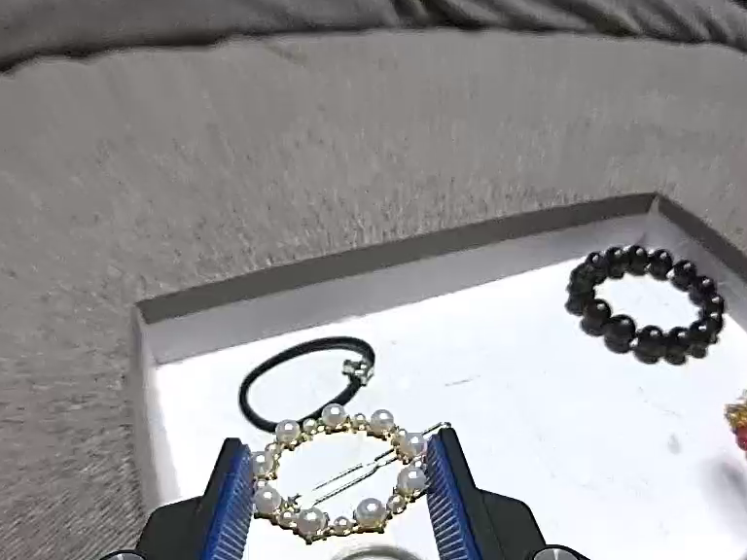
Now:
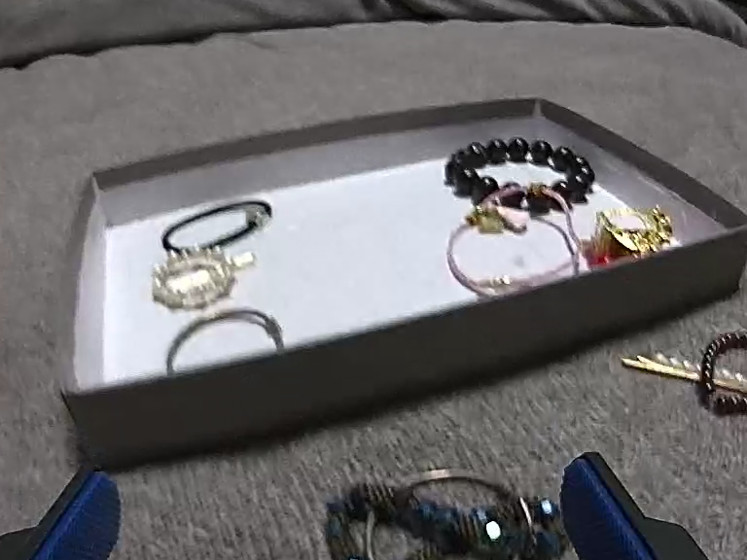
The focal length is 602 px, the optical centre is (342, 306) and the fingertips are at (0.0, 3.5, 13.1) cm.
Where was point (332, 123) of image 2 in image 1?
[431, 233]
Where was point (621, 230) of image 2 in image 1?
out of view
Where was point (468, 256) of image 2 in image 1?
[619, 437]
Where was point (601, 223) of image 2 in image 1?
out of view
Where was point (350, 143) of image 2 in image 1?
[453, 256]
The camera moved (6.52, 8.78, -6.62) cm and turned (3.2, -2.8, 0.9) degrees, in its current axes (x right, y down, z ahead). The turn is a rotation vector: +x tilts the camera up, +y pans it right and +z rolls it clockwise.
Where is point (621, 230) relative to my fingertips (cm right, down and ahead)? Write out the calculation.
In image 1: out of view, so can't triangulate
Depth ≈ 26.9 cm
Right of the camera ≈ 13.6 cm
Down from the camera ≈ -3.7 cm
Offset = (right, down, depth) − fingertips = (13.6, -3.7, 26.9) − (0.0, 3.5, 13.1) = (13.6, -7.2, 13.8) cm
Between the fingers? no
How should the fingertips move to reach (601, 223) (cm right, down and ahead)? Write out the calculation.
In image 1: out of view, so can't triangulate
Depth ≈ 27.7 cm
Right of the camera ≈ 12.9 cm
Down from the camera ≈ -4.2 cm
Offset = (right, down, depth) − fingertips = (12.9, -4.2, 27.7) − (0.0, 3.5, 13.1) = (12.9, -7.7, 14.6) cm
Between the fingers? no
